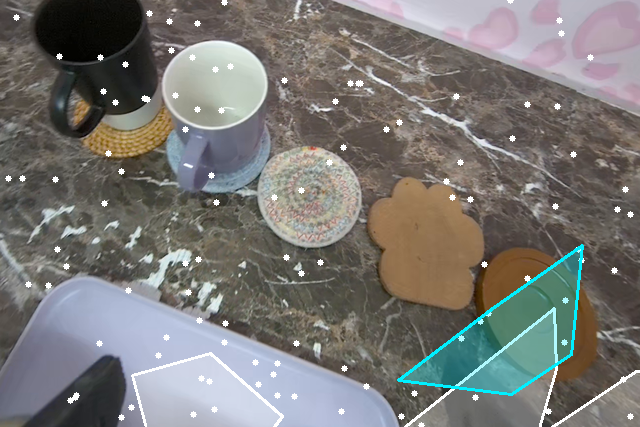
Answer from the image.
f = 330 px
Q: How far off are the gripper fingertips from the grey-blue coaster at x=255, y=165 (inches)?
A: around 10.4 inches
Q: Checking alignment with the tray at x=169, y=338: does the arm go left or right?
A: left
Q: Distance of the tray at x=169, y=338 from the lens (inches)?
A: around 11.0 inches
